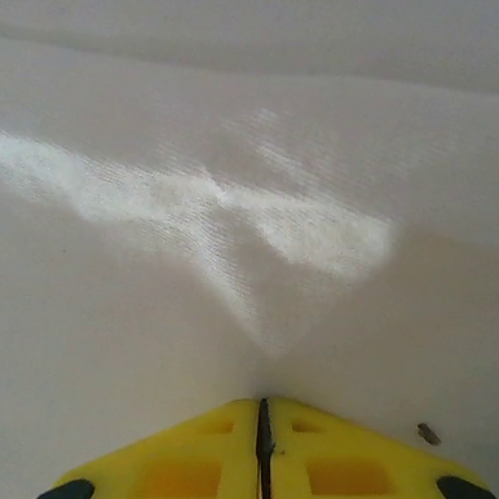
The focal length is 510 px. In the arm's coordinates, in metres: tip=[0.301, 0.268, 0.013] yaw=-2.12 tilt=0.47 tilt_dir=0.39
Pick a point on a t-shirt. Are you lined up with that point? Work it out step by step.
T-shirt: pixel (237, 207)
Spot straight below the gripper: (267, 422)
Offset right in the picture ~ -0.005 m
Offset up in the picture ~ 0.040 m
Picture right, in the arm's axes = (cos(yaw), sin(yaw)) = (cos(-2.12), sin(-2.12)) = (-0.522, -0.853)
Picture up, in the arm's axes = (-sin(yaw), cos(yaw)) = (0.853, -0.522)
Move = offset right * picture right + offset up * picture up = -0.005 * (-0.522, -0.853) + 0.040 * (0.853, -0.522) = (0.037, -0.017) m
Target = tip + move = (0.301, 0.268) + (0.037, -0.017) = (0.338, 0.251) m
Length of the move = sqrt(0.037**2 + (-0.017)**2) = 0.041 m
Lined up (within 0.02 m)? 0.041 >= 0.02, so no
